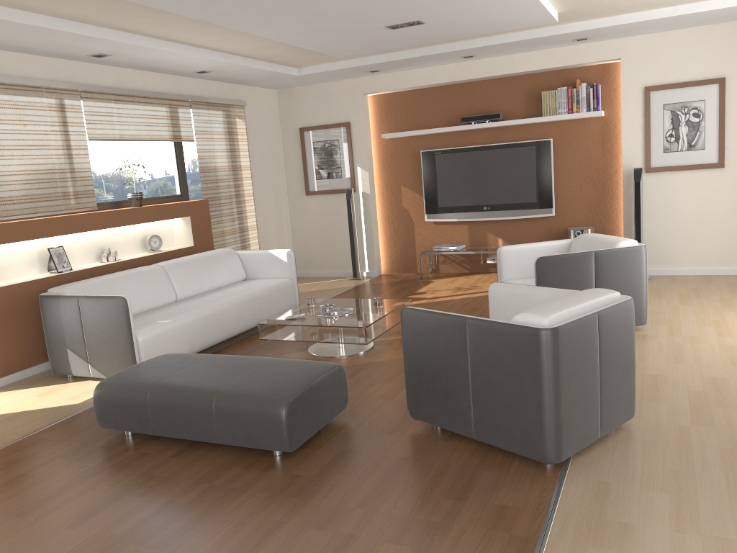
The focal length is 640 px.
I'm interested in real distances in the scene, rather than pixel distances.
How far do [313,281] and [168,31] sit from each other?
389 centimetres

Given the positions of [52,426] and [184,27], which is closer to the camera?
[52,426]

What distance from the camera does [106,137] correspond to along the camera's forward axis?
5824 millimetres

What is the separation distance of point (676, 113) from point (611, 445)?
15.6 feet

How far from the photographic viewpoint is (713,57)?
634cm

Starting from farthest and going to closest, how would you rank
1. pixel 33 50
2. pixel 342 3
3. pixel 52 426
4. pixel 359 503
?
pixel 33 50
pixel 342 3
pixel 52 426
pixel 359 503

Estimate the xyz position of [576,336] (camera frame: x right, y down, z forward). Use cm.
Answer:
(90, 26, 278)

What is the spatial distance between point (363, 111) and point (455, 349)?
5.49 meters

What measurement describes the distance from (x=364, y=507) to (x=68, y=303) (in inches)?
119

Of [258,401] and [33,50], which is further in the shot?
[33,50]

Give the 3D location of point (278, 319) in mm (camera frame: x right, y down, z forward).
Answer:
(-695, 330, 4913)

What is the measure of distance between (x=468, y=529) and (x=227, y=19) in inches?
148

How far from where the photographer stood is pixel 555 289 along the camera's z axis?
3440 millimetres

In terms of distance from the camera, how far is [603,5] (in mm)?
5449

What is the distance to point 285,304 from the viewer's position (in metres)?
6.19

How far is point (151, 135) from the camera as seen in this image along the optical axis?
20.8 feet

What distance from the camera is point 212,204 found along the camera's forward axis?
7.19 metres

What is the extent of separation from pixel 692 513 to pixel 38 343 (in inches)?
186

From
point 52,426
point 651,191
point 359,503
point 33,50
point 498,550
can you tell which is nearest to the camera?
point 498,550

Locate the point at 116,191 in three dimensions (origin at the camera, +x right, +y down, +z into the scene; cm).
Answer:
(-248, -83, 627)

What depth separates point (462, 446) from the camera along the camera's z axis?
3143 mm

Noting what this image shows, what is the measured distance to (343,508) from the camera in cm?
265

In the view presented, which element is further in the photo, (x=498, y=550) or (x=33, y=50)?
(x=33, y=50)
